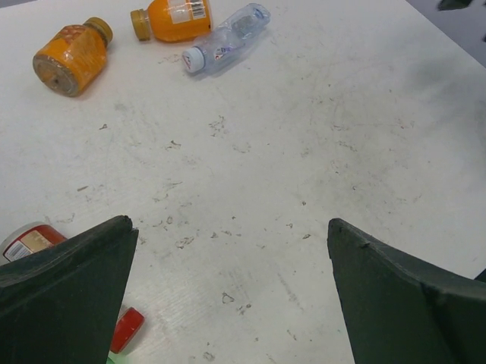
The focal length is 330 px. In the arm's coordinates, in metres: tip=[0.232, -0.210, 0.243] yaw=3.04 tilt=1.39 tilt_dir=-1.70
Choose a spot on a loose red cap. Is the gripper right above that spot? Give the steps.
Loose red cap: at (127, 330)
Spot straight below the gripper: (202, 305)
Error right in the image ~ -0.068 m
Error up in the image ~ -0.029 m
Image right, in the arm's axes = (cos(yaw), sin(yaw)) = (cos(3.04), sin(3.04)) = (-0.995, 0.101)
Image up, in the arm's axes = (-sin(yaw), cos(yaw)) = (-0.101, -0.995)
Move = error right * image right + error up * image up = -0.068 * (-0.995, 0.101) + (-0.029) * (-0.101, -0.995) = (0.071, 0.022) m
Target = tip + move = (0.232, -0.210) + (0.071, 0.022) = (0.303, -0.188) m
Distance to move = sqrt(0.071**2 + 0.022**2) = 0.074 m
Lined up (within 0.02 m)? 0.074 >= 0.02, so no
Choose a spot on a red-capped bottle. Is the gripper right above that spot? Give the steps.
Red-capped bottle: at (30, 241)
Spot straight below the gripper: (202, 305)
Error right in the image ~ -0.166 m
Error up in the image ~ 0.043 m
Image right, in the arm's axes = (cos(yaw), sin(yaw)) = (cos(3.04), sin(3.04)) = (-0.995, 0.101)
Image up, in the arm's axes = (-sin(yaw), cos(yaw)) = (-0.101, -0.995)
Move = error right * image right + error up * image up = -0.166 * (-0.995, 0.101) + 0.043 * (-0.101, -0.995) = (0.161, -0.060) m
Target = tip + move = (0.232, -0.210) + (0.161, -0.060) = (0.393, -0.270) m
Distance to move = sqrt(0.161**2 + (-0.060)**2) = 0.172 m
Lined up (within 0.02 m)? 0.172 >= 0.02, so no
